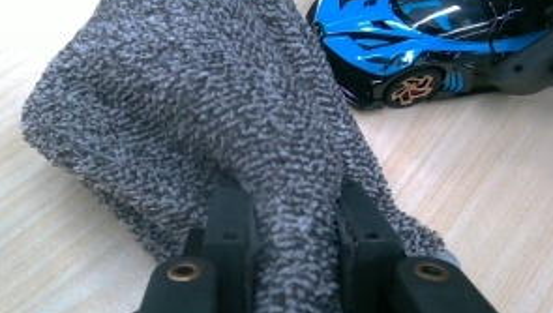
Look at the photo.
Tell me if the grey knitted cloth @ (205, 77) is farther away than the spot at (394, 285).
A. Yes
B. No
A.

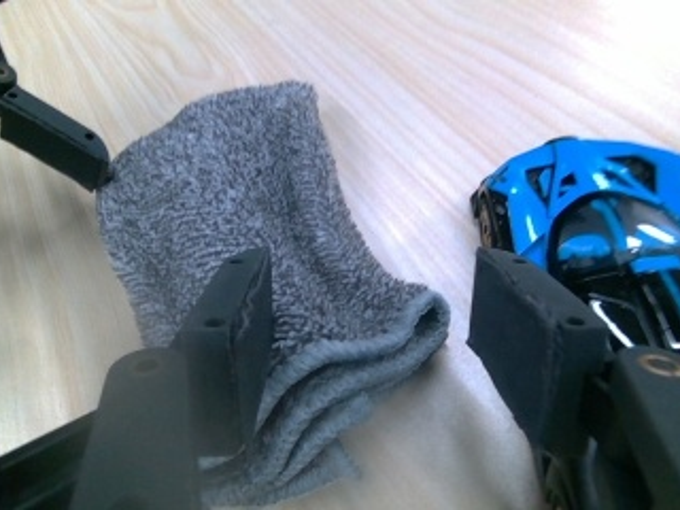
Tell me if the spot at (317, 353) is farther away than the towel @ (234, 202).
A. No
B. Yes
A.

